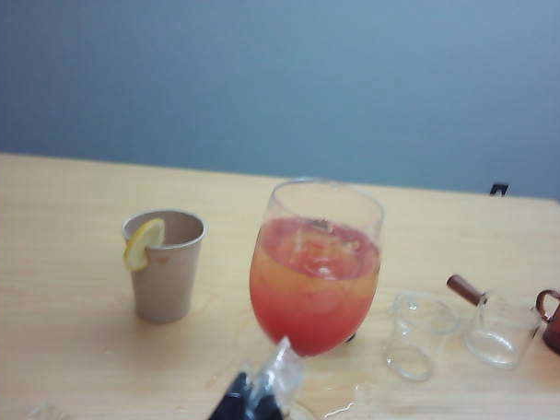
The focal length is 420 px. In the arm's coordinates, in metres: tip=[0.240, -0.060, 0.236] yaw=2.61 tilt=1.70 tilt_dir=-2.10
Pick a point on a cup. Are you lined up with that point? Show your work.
Cup: pixel (161, 285)
Going straight down, the gripper lands: below the image
Offset right in the image ≈ -0.097 m
Offset up in the image ≈ 0.264 m
Image right, in the arm's axes = (cos(yaw), sin(yaw)) = (cos(2.61), sin(2.61)) = (-0.862, 0.507)
Image up, in the arm's axes = (-sin(yaw), cos(yaw)) = (-0.507, -0.862)
Move = offset right × image right + offset up × image up = -0.097 × (-0.862, 0.507) + 0.264 × (-0.507, -0.862) = (-0.050, -0.277) m
Target = tip + move = (0.240, -0.060) + (-0.050, -0.277) = (0.190, -0.337) m
Length of the move = √((-0.050)² + (-0.277)²) = 0.281 m
Lined up (within 0.02 m)? 0.281 ≥ 0.02, so no
